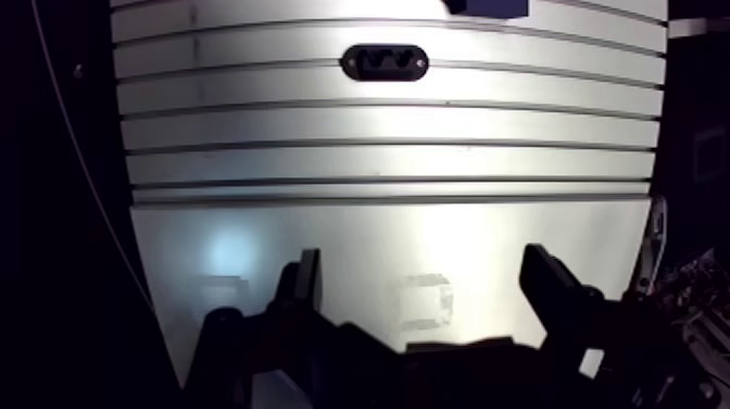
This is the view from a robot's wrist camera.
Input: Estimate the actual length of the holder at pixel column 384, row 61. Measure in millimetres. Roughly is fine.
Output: 107 millimeters
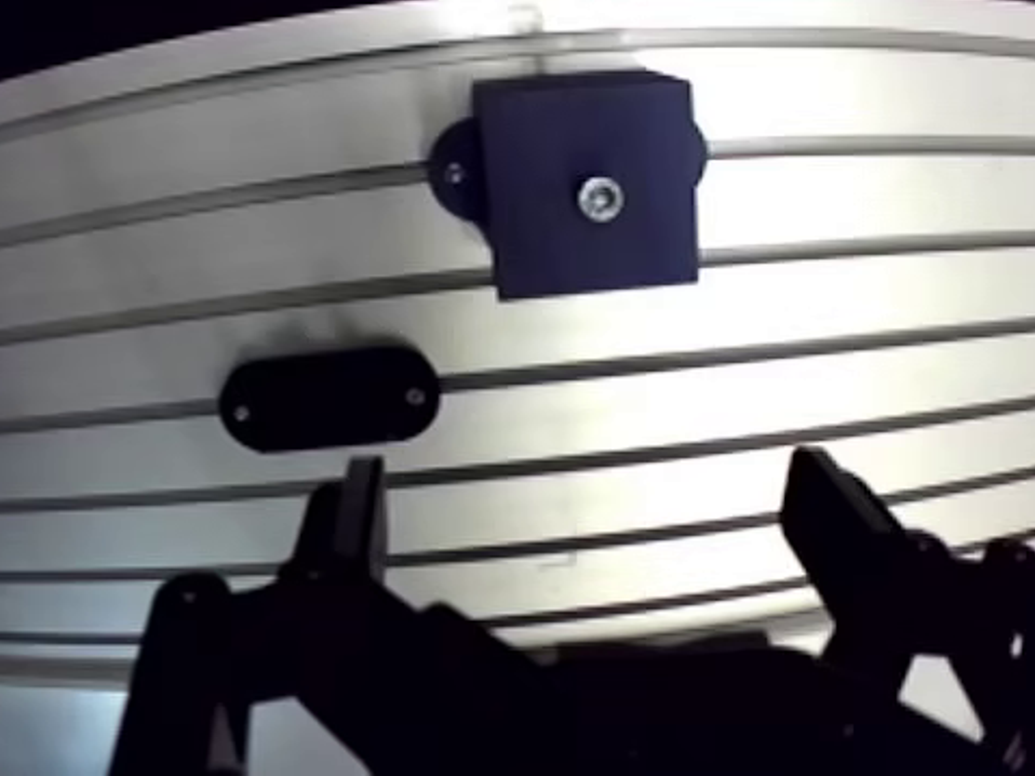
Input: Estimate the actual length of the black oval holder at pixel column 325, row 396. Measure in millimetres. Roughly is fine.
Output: 105 millimeters
